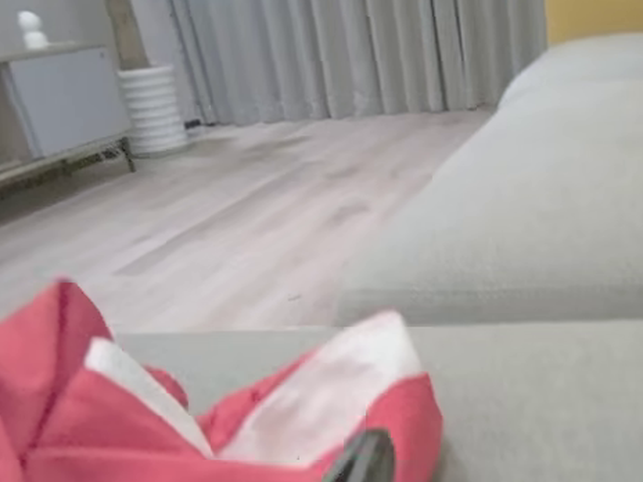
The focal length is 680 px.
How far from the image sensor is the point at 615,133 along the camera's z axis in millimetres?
867

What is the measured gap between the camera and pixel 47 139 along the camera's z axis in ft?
9.272

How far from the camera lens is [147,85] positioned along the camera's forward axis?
338.1 centimetres

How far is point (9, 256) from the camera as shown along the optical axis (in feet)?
7.453

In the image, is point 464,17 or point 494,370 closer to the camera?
point 494,370

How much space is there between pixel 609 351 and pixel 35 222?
2.533m

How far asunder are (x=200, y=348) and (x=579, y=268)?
0.304 metres

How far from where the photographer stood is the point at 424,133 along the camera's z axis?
3129mm

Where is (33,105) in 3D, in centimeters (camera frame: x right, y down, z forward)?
(-92.4, -42.3, 278.0)

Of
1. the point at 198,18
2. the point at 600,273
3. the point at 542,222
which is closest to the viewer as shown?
the point at 600,273

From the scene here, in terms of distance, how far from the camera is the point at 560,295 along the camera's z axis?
539 mm

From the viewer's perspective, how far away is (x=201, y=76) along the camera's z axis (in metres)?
4.145

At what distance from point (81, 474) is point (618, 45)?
2.247 meters

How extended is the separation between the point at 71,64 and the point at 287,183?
0.905 meters

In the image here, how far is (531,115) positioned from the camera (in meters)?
1.100

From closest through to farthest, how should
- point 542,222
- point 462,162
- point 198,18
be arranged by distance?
point 542,222 → point 462,162 → point 198,18

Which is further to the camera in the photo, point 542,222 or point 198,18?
point 198,18

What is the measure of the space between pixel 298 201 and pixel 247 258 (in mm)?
524

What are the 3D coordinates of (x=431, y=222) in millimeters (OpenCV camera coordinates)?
(105, -20, 685)

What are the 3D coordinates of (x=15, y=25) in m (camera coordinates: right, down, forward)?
(-1.120, -0.789, 3.245)

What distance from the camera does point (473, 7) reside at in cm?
349.7

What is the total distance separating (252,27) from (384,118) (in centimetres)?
83.0

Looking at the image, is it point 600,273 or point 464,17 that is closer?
point 600,273
